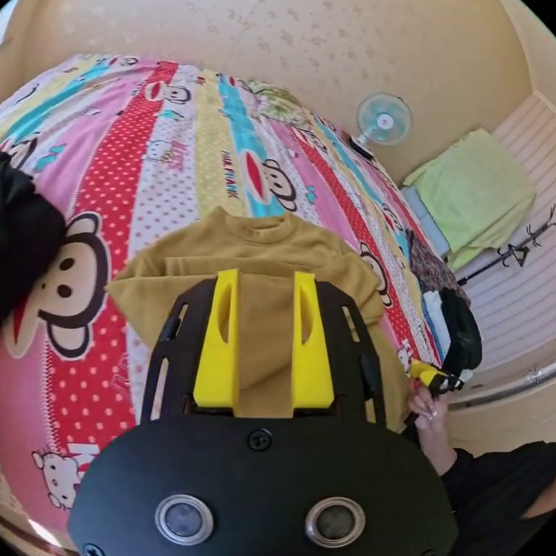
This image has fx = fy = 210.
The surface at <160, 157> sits 13.5 inches from the camera.
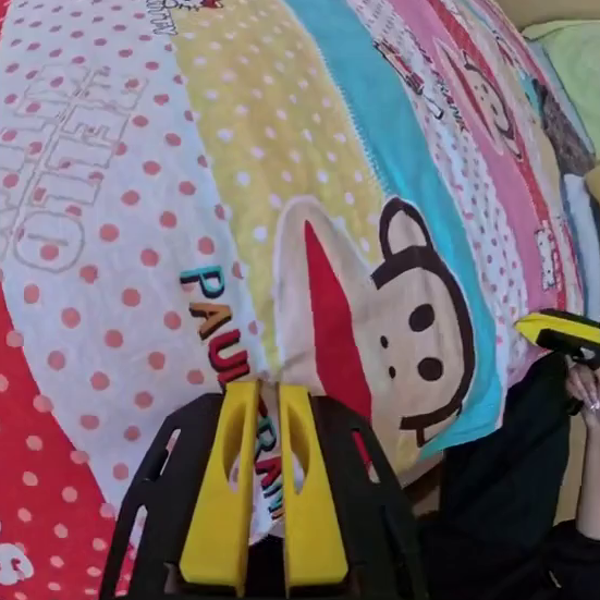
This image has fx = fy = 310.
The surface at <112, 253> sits 4.9 inches from the camera.
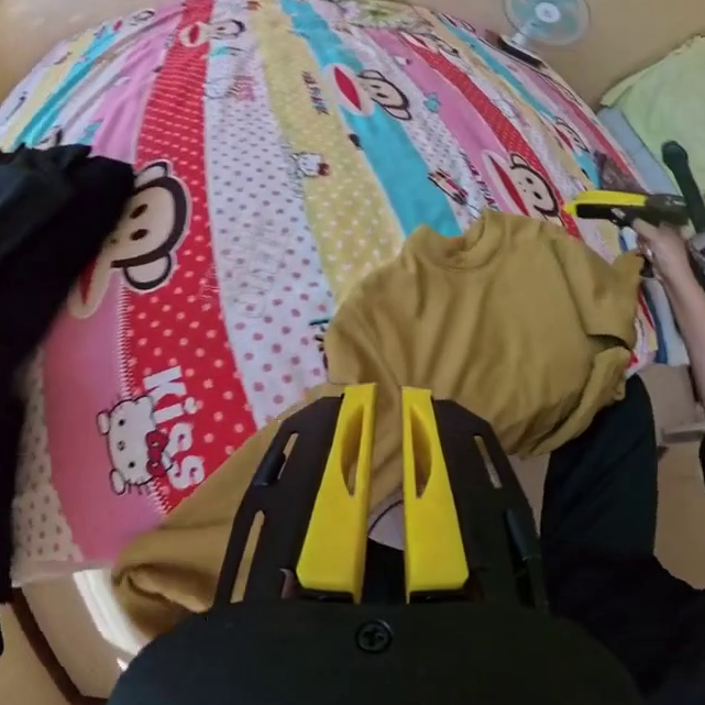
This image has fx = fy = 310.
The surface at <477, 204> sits 17.5 inches from the camera.
